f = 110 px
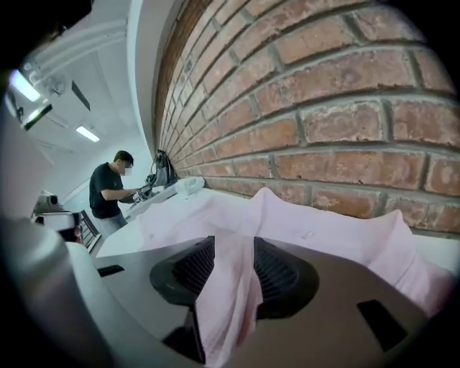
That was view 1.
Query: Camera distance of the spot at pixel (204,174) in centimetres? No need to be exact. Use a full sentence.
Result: Seen from the camera, the spot at pixel (204,174) lies at a depth of 49 cm.
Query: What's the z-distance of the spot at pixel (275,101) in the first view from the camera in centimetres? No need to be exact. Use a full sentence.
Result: Along the camera's viewing axis, the spot at pixel (275,101) in the first view is 14 cm out.
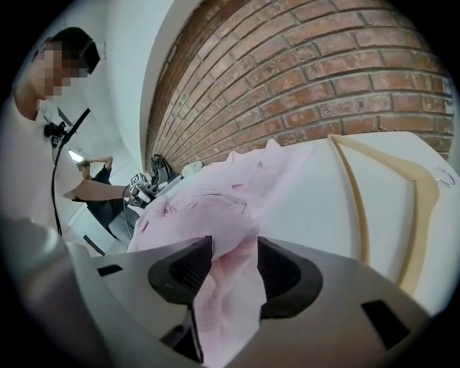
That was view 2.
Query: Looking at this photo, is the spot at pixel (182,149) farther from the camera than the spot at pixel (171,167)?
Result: No
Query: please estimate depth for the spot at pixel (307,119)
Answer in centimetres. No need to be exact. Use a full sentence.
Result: The distance from the camera to the spot at pixel (307,119) is 27 cm.
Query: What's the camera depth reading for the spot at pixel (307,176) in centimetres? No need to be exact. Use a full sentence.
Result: The spot at pixel (307,176) appears at a camera distance of 18 cm.
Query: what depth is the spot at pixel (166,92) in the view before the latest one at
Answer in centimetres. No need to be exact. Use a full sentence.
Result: Measured from the camera, the spot at pixel (166,92) in the view before the latest one is 40 cm away.
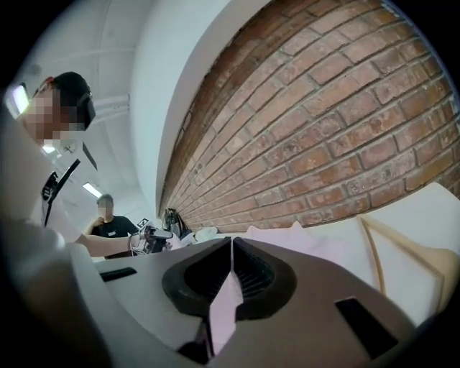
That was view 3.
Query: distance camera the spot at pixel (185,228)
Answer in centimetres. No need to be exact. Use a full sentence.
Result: The distance from the camera to the spot at pixel (185,228) comes out to 128 cm.
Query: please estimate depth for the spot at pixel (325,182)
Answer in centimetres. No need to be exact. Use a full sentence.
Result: From the look of it, the spot at pixel (325,182) is 25 cm from the camera.
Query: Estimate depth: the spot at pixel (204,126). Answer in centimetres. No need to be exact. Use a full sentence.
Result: The spot at pixel (204,126) sits 46 cm from the camera.
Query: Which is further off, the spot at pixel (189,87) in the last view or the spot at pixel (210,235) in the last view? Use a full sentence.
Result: Looking at the spot at pixel (189,87) in the last view and the spot at pixel (210,235) in the last view, the one further back is the spot at pixel (210,235) in the last view.
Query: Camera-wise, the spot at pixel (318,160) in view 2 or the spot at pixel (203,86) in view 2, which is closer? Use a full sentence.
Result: Comparing how far the spot at pixel (318,160) in view 2 and the spot at pixel (203,86) in view 2 are from the camera, the nearer is the spot at pixel (318,160) in view 2.
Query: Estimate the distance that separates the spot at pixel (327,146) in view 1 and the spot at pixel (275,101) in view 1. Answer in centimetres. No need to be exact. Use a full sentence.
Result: The spot at pixel (327,146) in view 1 and the spot at pixel (275,101) in view 1 are 10 cm apart.
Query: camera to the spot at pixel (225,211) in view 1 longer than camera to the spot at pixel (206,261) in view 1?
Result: Yes
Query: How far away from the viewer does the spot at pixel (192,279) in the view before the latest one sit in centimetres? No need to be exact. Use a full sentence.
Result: Measured from the camera, the spot at pixel (192,279) in the view before the latest one is 7 cm away.
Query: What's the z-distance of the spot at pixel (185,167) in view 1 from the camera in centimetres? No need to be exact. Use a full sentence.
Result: The z-distance from the camera to the spot at pixel (185,167) in view 1 is 68 cm.
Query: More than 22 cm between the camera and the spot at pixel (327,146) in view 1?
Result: No
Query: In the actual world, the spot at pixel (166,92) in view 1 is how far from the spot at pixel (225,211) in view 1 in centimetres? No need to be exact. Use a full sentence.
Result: Measured in 3D, the distance from the spot at pixel (166,92) in view 1 to the spot at pixel (225,211) in view 1 is 63 cm.
